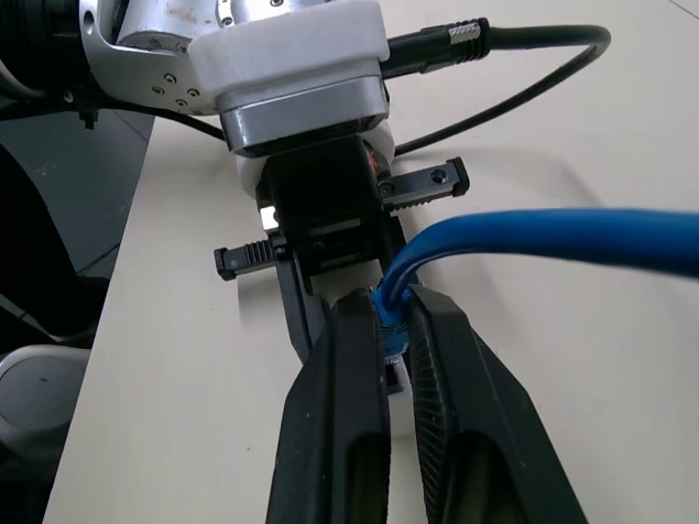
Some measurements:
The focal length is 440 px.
Pixel <179, 53> is how far from the camera (centimetres)? Answer in JSON. Answer: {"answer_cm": 18}
Pixel <179, 53> is how far from pixel <369, 53> (centimetres)? Answer in JSON. Answer: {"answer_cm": 12}
Pixel <369, 53> is how far from the camera (centimetres)? Answer in JSON. Answer: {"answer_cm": 10}
From this vantage point, how far off is pixel <417, 47> (centimetres)? Answer in JSON. Answer: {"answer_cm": 12}
Estimate, in the real 3D scene, the distance from pixel <219, 93> to pixel <264, 153>. (Unit: centimetres) Answer in JSON. Answer: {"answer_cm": 2}
Pixel <607, 195> or pixel <264, 153>, farther from camera? Answer in JSON. Answer: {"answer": "pixel <607, 195>"}
Compute the depth of pixel <219, 93> in camera coordinates. (Unit: centimetres) Answer in JSON. Answer: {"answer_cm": 9}
Looking at this photo, what's the depth of pixel <179, 102> (centimetres)? Answer in JSON. Answer: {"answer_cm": 21}
